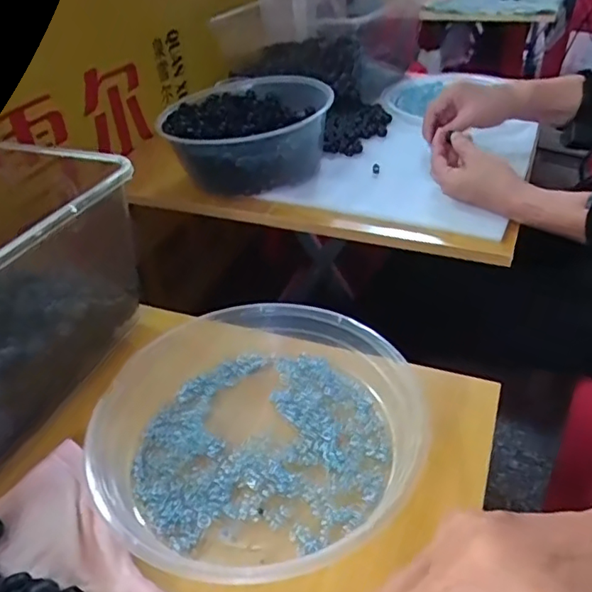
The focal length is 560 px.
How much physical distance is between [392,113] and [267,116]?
0.208 metres

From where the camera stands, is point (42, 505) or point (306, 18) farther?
point (306, 18)

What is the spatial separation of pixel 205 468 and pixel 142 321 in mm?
169

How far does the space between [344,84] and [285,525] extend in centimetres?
76.1

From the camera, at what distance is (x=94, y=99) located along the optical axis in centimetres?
79.3

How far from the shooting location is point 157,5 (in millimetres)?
1131

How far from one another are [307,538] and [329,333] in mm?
149

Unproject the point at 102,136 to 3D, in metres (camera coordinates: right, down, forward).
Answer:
(-0.283, -0.233, 0.819)

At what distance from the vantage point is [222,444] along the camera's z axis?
36.8cm

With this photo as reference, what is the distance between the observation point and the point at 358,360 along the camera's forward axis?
0.407 m

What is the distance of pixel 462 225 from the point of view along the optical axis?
651 millimetres

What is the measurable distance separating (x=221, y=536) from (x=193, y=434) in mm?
71

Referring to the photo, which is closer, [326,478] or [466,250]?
[326,478]

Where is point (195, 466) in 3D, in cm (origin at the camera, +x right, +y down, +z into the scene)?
(-6.4, 10.8, 35.5)

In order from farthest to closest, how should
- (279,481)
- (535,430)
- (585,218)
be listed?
(535,430)
(585,218)
(279,481)

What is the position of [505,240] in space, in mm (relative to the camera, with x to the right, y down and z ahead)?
(235, -62, 630)

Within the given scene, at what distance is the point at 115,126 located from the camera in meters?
0.830

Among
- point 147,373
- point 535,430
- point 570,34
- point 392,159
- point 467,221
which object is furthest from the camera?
point 570,34

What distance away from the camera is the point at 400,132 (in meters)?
0.840

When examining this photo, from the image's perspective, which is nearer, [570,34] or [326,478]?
[326,478]

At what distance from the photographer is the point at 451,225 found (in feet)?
2.139

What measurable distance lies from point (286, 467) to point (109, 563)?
0.113 m

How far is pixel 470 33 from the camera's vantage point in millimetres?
2318
